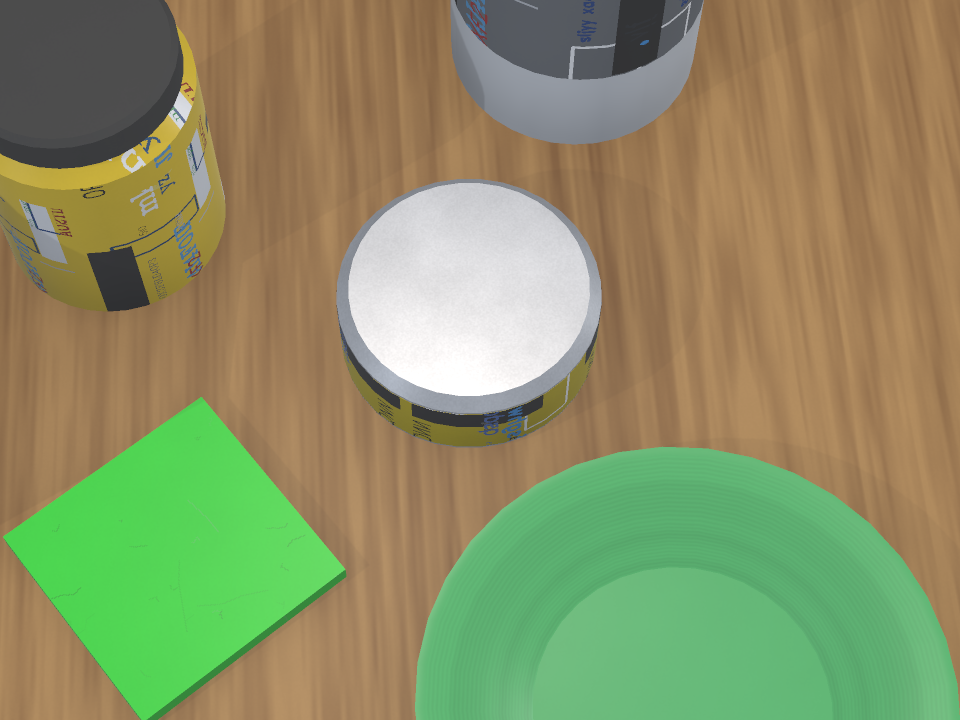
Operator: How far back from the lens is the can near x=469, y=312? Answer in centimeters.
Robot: around 61 centimeters
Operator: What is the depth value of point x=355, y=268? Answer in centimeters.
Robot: around 61 centimeters
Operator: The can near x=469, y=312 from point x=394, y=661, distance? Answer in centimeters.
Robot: around 11 centimeters
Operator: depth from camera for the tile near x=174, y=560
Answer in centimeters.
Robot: around 60 centimeters
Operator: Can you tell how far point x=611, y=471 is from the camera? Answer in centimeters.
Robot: around 60 centimeters
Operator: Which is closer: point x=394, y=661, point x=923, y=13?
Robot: point x=394, y=661
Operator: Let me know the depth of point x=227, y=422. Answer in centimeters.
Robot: around 63 centimeters
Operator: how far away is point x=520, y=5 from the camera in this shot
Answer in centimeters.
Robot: around 61 centimeters
